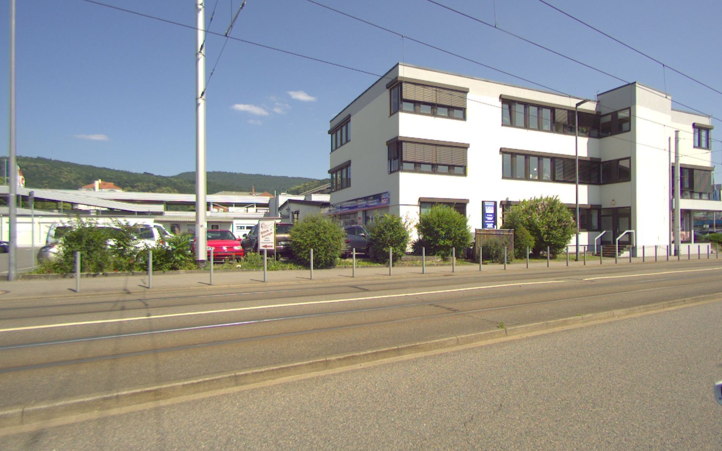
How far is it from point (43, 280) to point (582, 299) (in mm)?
13008

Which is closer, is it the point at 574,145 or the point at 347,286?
the point at 347,286

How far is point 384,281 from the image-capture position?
11.0m

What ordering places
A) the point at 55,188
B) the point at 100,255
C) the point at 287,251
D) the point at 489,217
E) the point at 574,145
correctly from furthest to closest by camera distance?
the point at 55,188
the point at 574,145
the point at 489,217
the point at 287,251
the point at 100,255

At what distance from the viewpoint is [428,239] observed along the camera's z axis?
19.9 m

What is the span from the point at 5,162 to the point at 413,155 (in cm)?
1850

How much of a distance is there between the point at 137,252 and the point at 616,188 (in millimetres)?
30815

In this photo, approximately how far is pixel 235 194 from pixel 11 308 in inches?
2770

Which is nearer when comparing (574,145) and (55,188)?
(574,145)

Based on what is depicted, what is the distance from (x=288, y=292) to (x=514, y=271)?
9.16 m

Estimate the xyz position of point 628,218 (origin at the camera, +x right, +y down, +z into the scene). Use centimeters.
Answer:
(1896, -50, 2760)

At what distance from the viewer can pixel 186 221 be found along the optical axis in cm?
4508

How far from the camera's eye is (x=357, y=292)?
8.87 meters

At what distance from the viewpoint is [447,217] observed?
19744 mm

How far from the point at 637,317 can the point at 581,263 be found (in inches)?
503

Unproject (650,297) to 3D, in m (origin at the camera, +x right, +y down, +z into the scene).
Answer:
(6.38, 1.54, 8.55)

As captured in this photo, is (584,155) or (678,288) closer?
(678,288)

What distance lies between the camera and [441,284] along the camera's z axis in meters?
10.4

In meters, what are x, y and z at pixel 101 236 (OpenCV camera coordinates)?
(-7.78, 0.32, 11.52)

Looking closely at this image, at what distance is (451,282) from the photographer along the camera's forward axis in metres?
10.8

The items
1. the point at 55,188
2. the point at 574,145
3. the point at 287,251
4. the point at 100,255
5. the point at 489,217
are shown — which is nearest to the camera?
the point at 100,255

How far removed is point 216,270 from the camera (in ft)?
42.3

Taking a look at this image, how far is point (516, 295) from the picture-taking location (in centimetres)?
848
